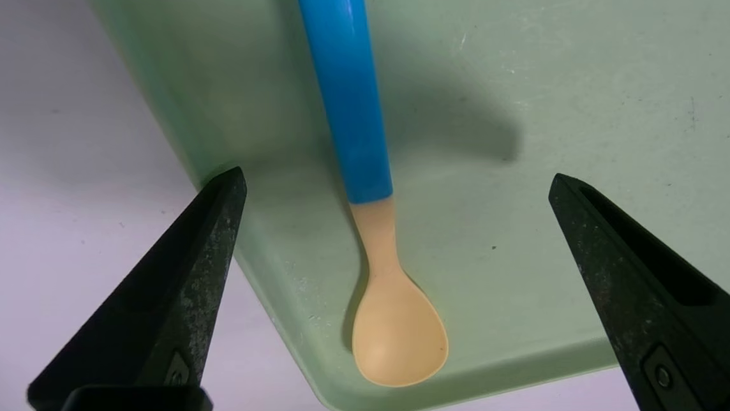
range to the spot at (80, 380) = 0.06 meters
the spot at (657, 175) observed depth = 0.15 meters
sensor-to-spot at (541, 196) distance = 0.15 meters
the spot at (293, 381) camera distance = 0.20 meters
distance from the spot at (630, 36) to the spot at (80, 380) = 0.15 meters
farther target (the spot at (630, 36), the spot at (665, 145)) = The spot at (665, 145)
